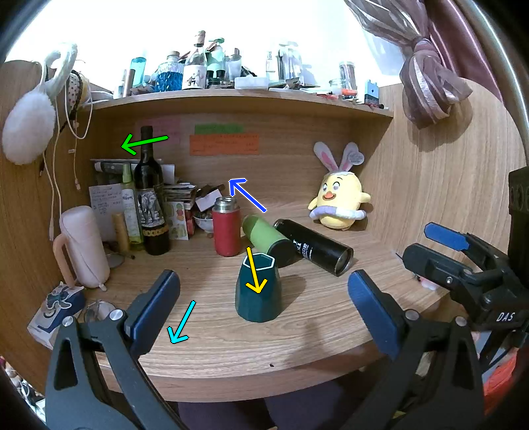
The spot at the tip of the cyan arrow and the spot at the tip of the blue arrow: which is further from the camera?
The spot at the tip of the blue arrow

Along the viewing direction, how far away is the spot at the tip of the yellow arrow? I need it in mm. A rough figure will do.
About 261 millimetres

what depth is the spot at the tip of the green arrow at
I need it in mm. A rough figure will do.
About 492 millimetres

